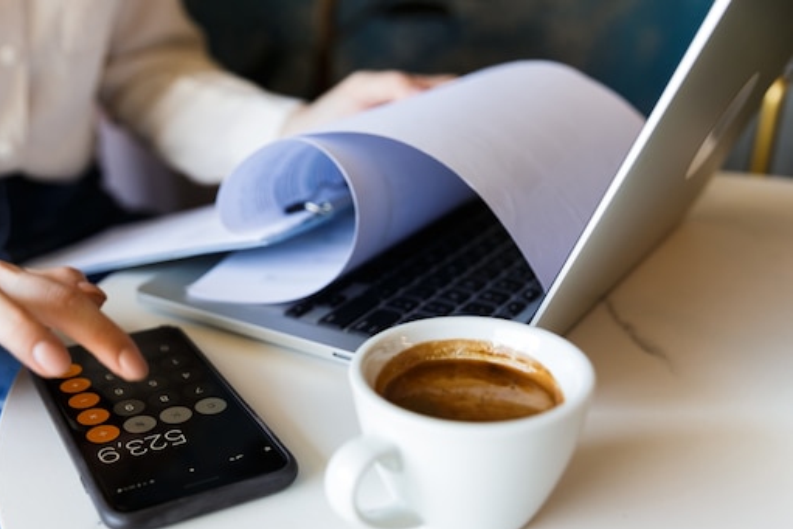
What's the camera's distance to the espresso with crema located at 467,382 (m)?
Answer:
0.557
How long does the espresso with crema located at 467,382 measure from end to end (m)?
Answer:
0.072
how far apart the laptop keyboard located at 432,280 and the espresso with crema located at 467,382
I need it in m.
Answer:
0.180
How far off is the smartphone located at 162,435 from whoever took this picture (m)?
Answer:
0.597
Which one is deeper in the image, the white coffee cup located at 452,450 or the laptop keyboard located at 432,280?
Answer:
laptop keyboard
